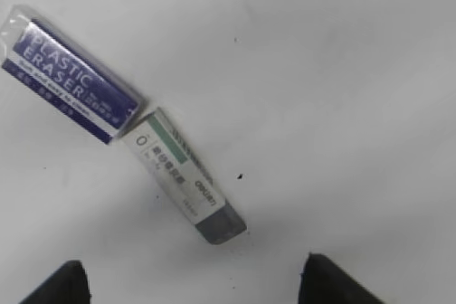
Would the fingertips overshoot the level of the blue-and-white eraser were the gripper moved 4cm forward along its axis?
No.

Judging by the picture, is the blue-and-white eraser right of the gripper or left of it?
Left.

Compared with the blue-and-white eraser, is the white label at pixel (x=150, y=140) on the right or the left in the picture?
Right.

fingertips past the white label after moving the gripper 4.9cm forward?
No.

